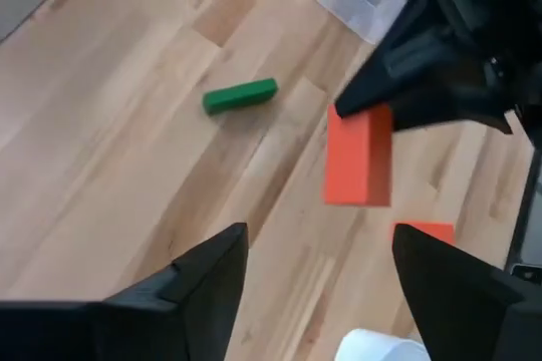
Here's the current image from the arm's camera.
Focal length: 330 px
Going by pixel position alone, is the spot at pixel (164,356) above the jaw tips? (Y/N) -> N.
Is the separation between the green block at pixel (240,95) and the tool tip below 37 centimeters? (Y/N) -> Y.
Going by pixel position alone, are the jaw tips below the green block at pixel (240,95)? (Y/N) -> Y.
